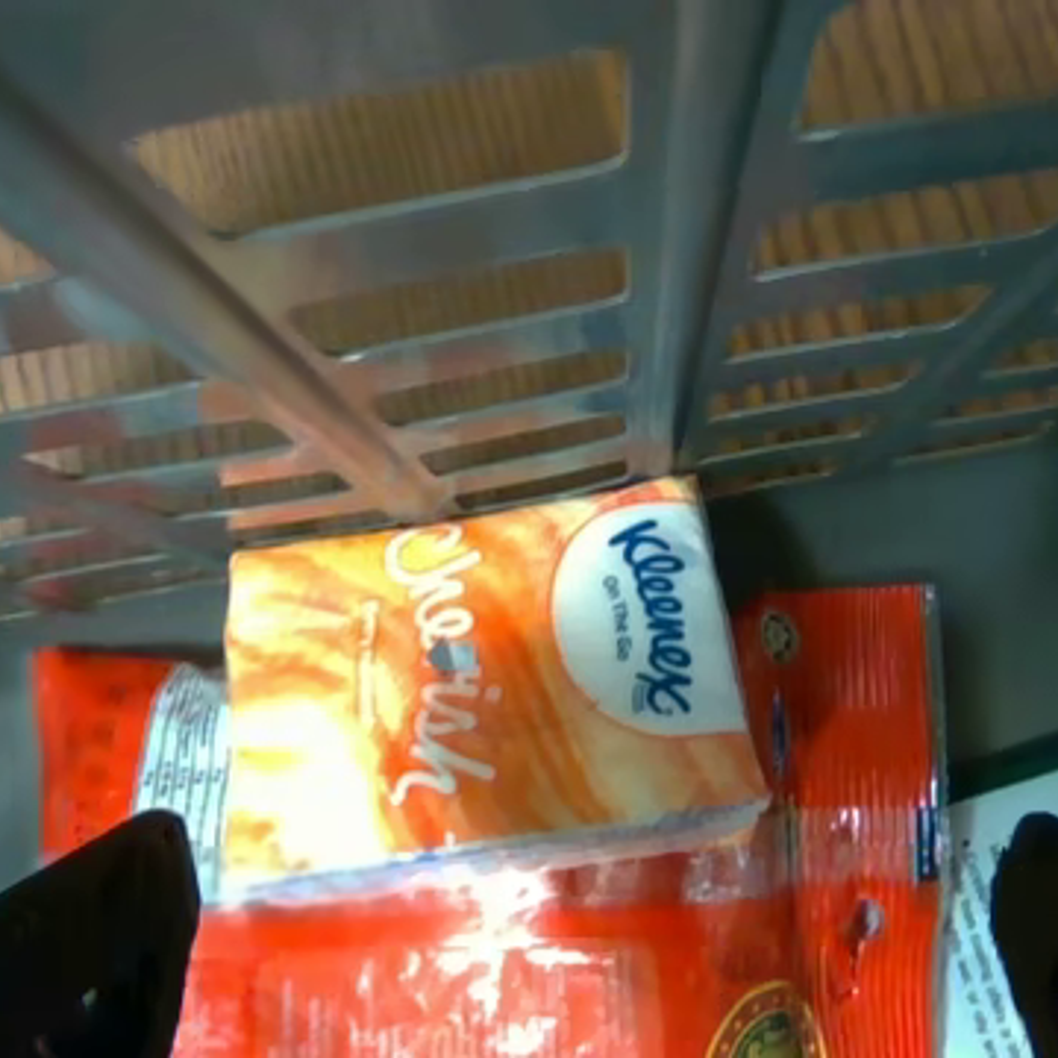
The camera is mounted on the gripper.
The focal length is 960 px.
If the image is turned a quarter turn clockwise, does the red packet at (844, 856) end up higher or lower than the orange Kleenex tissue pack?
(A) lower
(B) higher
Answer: A
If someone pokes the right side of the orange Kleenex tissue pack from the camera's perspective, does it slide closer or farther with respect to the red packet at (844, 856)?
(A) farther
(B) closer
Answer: A
